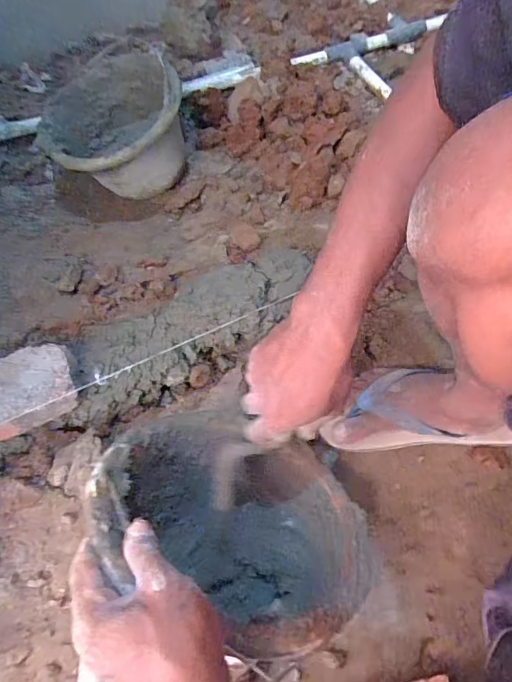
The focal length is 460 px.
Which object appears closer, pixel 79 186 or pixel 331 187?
pixel 331 187

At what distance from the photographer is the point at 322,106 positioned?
0.878m

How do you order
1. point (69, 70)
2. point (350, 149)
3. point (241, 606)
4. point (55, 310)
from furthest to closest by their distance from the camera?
point (69, 70) > point (350, 149) > point (55, 310) > point (241, 606)

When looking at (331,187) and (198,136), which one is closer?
(331,187)

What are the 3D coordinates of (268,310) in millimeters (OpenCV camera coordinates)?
(20, -48, 693)

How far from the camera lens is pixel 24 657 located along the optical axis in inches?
21.44

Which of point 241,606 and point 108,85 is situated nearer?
point 241,606

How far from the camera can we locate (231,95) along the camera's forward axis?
3.154 ft

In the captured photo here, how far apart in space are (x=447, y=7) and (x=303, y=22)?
1.179ft

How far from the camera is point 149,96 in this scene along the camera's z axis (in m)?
0.865

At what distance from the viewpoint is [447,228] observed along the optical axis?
0.714ft

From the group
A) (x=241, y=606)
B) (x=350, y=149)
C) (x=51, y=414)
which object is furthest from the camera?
(x=350, y=149)

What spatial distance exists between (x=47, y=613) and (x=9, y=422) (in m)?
0.233

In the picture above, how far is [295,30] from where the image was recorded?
1103 mm

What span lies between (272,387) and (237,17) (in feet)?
3.610

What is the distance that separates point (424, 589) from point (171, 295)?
0.525 m

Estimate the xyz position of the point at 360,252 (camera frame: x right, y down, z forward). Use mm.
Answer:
(79, -66, 338)

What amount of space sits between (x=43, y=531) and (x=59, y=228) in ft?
1.659

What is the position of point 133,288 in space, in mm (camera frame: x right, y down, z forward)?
(-199, -86, 748)

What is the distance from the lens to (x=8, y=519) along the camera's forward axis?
59.5cm

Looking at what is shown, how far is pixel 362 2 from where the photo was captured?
44.10 inches

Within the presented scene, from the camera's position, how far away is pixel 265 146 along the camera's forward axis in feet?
2.936

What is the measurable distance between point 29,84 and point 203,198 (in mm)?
585
